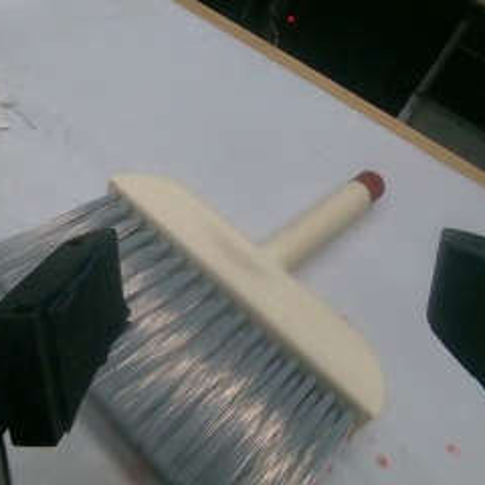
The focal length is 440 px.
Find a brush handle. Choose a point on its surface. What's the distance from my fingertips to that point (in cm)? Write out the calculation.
Where the fingertips would meet: at (276, 267), depth ~ 11.2 cm
Brush handle: at (344, 205), depth ~ 28.5 cm
Forward = object depth - fingertip depth = 28.5 - 11.2 = 17.3 cm
Right of the fingertips ~ 5.8 cm
Down from the fingertips ~ -3.1 cm
Total distance = sqrt(forward**2 + right**2 + down**2) = sqrt(17.3**2 + 5.8**2 + (-3.1)**2) = 18.5 cm
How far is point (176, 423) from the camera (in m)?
0.158
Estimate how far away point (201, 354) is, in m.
0.180
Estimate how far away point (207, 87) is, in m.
0.370
